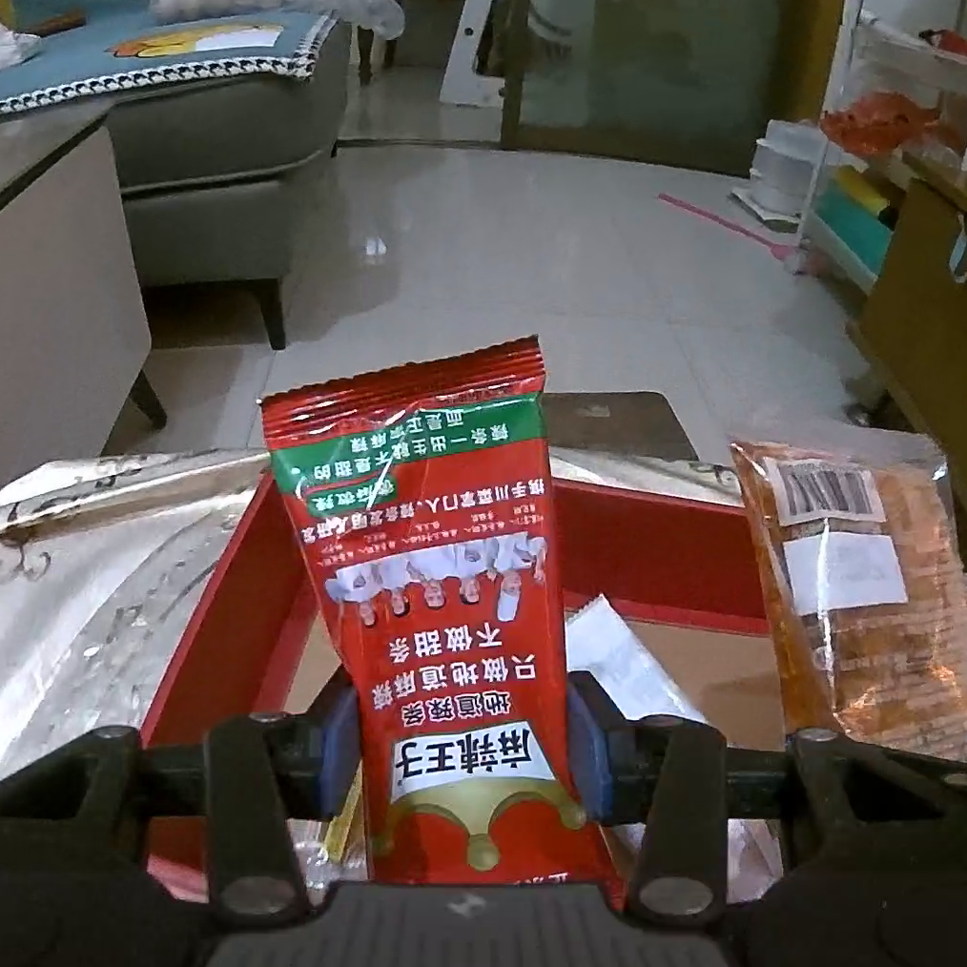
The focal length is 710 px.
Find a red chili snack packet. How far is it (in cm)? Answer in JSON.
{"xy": [414, 474], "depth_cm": 14.2}
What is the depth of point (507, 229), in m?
1.26
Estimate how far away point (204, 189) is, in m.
0.71
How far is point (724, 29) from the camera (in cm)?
137.7
